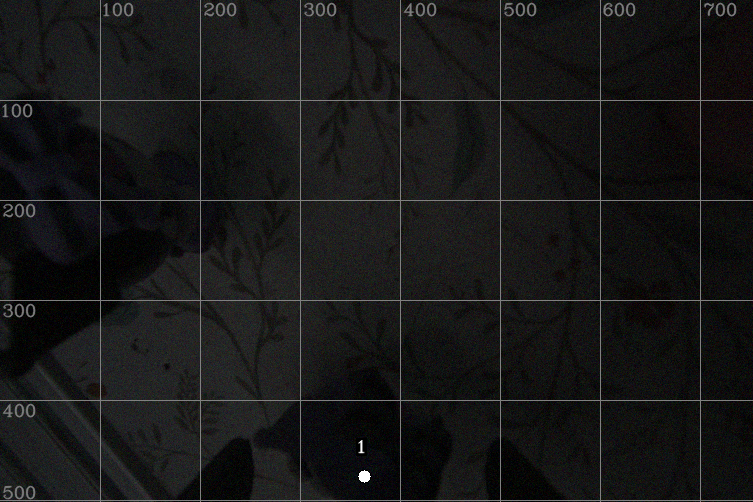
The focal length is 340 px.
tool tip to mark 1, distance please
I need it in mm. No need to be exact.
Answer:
From the fingertips, the distance to mark 1 comes to 13mm.
